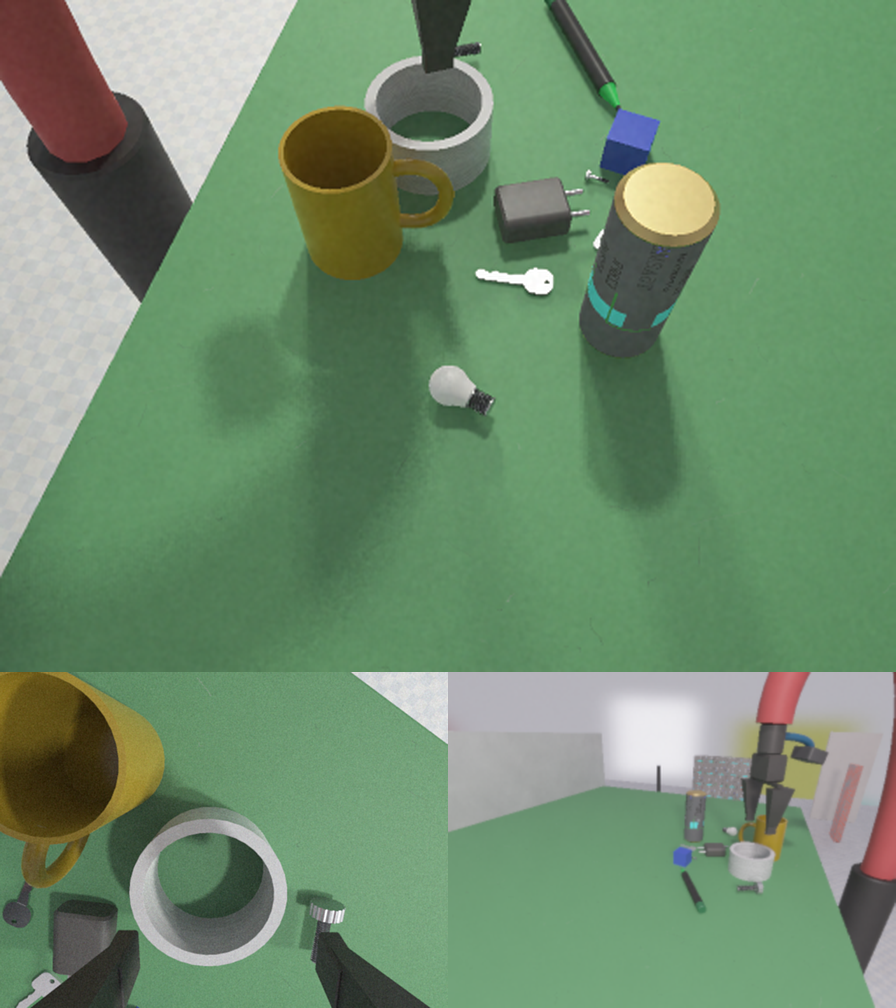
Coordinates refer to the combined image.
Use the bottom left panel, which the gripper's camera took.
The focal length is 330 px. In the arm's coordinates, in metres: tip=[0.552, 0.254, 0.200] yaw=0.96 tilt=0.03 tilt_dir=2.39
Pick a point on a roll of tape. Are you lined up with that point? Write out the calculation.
Roll of tape: pixel (205, 932)
Where the gripper would land: (224, 869)
Gap right in the image ≈ -0.012 m
Gap up in the image ≈ -0.038 m
Image right, in the arm's axes = (cos(yaw), sin(yaw)) = (cos(0.96), sin(0.96)) = (0.574, 0.819)
Image up, in the arm's axes = (-sin(yaw), cos(yaw)) = (-0.819, 0.574)
Move = gap right · image right + gap up · image up = -0.012 · (0.574, 0.819) + (-0.038) · (-0.819, 0.574) = (0.024, -0.032) m
Target = tip + move = (0.552, 0.254) + (0.024, -0.032) = (0.576, 0.222) m
Length of the move = √(0.024² + (-0.032)²) = 0.040 m
Lined up (within 0.02 m)? 0.040 ≥ 0.02, so no
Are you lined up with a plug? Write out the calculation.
Plug: pixel (81, 933)
Where the gripper would land: (224, 869)
Gap right in the image ≈ -0.095 m
Gap up in the image ≈ -0.039 m
Image right, in the arm's axes = (cos(yaw), sin(yaw)) = (cos(0.96), sin(0.96)) = (0.574, 0.819)
Image up, in the arm's axes = (-sin(yaw), cos(yaw)) = (-0.819, 0.574)
Move = gap right · image right + gap up · image up = -0.095 · (0.574, 0.819) + (-0.039) · (-0.819, 0.574) = (-0.023, -0.100) m
Target = tip + move = (0.552, 0.254) + (-0.023, -0.100) = (0.529, 0.154) m
Length of the move = √((-0.023)² + (-0.100)²) = 0.103 m
Lined up (within 0.02 m)? 0.103 ≥ 0.02, so no
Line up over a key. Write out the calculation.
Key: pixel (19, 909)
Where the gripper would land: (224, 869)
Gap right in the image ≈ -0.147 m
Gap up in the image ≈ -0.031 m
Image right, in the arm's axes = (cos(yaw), sin(yaw)) = (cos(0.96), sin(0.96)) = (0.574, 0.819)
Image up, in the arm's axes = (-sin(yaw), cos(yaw)) = (-0.819, 0.574)
Move = gap right · image right + gap up · image up = -0.147 · (0.574, 0.819) + (-0.031) · (-0.819, 0.574) = (-0.059, -0.138) m
Target = tip + move = (0.552, 0.254) + (-0.059, -0.138) = (0.493, 0.116) m
Length of the move = √((-0.059)² + (-0.138)²) = 0.150 m
Lined up before the move (within 0.02 m)? 0.150 ≥ 0.02, so no
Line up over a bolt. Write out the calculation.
Bolt: pixel (325, 916)
Where the gripper would land: (224, 869)
Gap right in the image ≈ 0.069 m
Gap up in the image ≈ -0.025 m
Image right, in the arm's axes = (cos(yaw), sin(yaw)) = (cos(0.96), sin(0.96)) = (0.574, 0.819)
Image up, in the arm's axes = (-sin(yaw), cos(yaw)) = (-0.819, 0.574)
Move = gap right · image right + gap up · image up = 0.069 · (0.574, 0.819) + (-0.025) · (-0.819, 0.574) = (0.060, 0.042) m
Target = tip + move = (0.552, 0.254) + (0.060, 0.042) = (0.612, 0.296) m
Length of the move = √(0.060² + 0.042²) = 0.073 m
Lined up before the move (within 0.02 m)? 0.073 ≥ 0.02, so no
